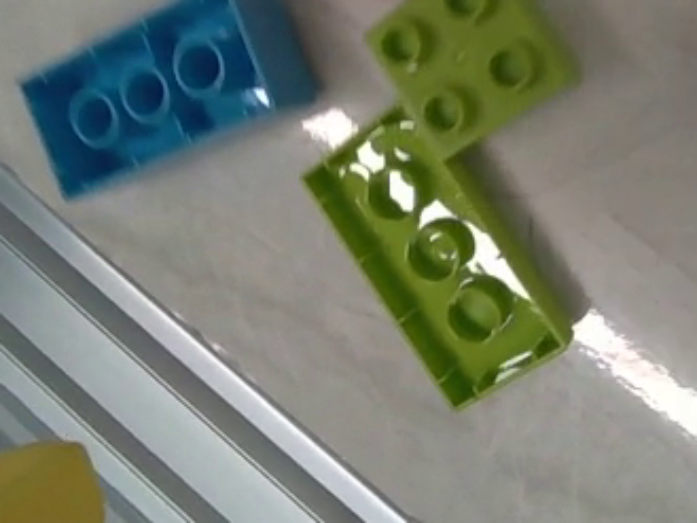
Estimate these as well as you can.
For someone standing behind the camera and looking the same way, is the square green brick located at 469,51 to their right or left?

right

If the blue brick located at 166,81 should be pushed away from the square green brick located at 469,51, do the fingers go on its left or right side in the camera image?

right

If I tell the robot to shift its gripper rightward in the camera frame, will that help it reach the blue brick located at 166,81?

no

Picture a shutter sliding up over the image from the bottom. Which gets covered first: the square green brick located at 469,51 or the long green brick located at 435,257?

the long green brick

